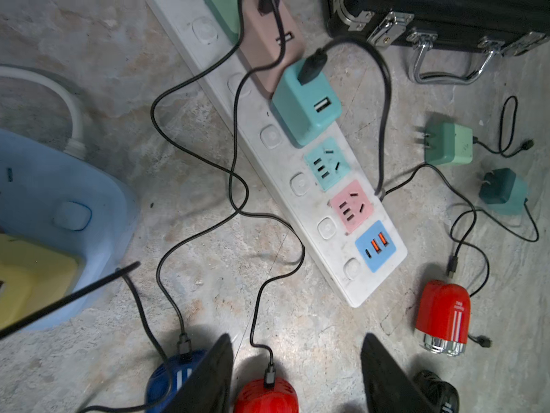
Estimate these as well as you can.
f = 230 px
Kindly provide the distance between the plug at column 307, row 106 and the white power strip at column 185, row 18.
112 mm
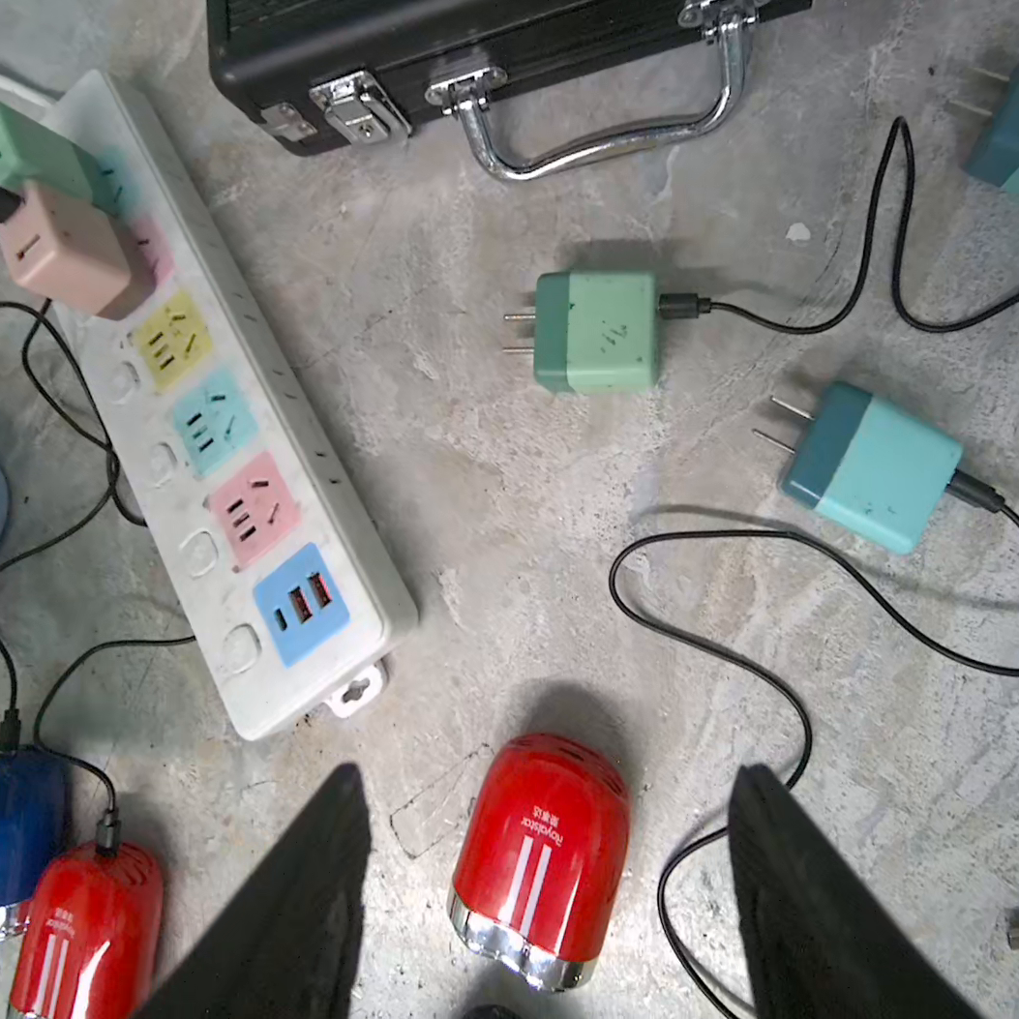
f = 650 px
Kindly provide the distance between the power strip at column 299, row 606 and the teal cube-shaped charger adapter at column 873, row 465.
217 mm
